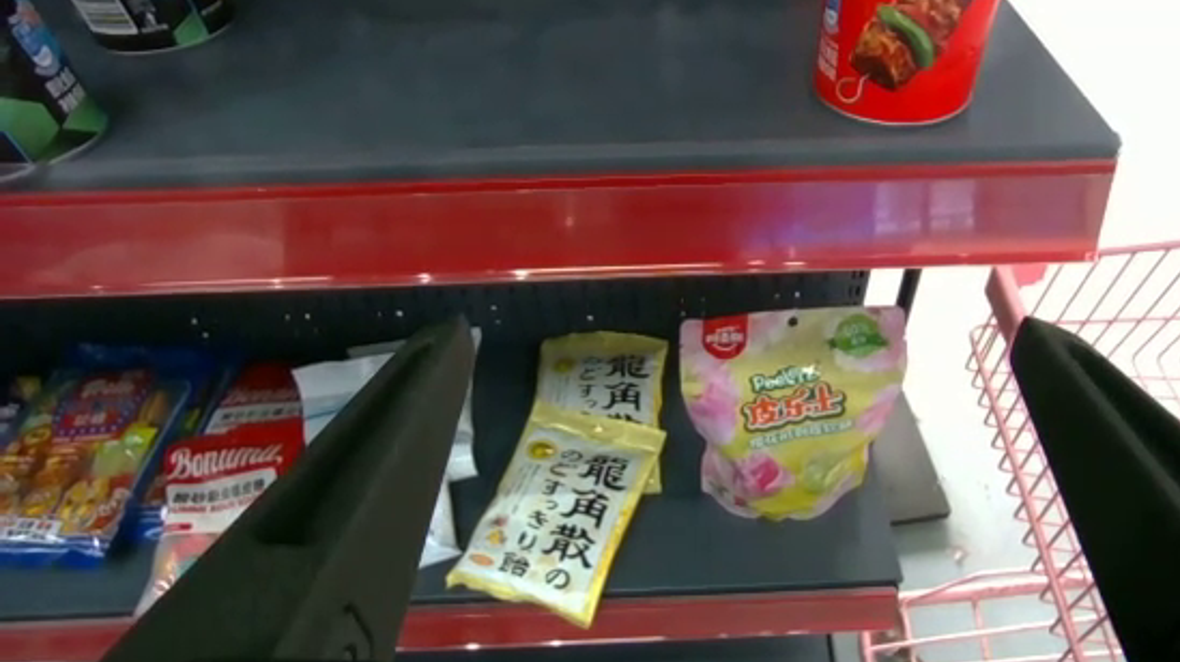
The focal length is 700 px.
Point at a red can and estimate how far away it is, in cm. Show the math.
Position in the image: (905, 22)
Edge pixels: (819, 50), (983, 50)
Size in pixels = 983 - 819 = 164 px
True size ~ 6.3 cm
Depth = focal length * true size / size in pixels = 700 * 6.3 / 164 = 26.9 cm
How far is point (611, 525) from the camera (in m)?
0.619
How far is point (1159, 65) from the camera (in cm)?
196.2
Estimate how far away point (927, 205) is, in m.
0.282
